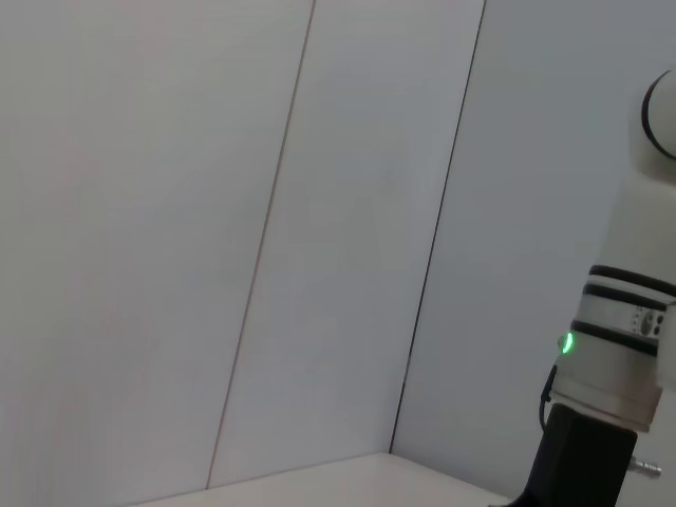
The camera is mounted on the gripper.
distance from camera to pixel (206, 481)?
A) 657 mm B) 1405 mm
A
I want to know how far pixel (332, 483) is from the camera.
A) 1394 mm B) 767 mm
B
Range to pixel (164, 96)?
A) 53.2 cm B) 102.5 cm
A
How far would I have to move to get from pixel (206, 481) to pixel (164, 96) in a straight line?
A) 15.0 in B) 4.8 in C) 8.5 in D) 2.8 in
A
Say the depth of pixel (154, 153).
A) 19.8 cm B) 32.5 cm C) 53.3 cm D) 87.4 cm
C
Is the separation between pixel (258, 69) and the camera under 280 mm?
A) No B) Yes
A
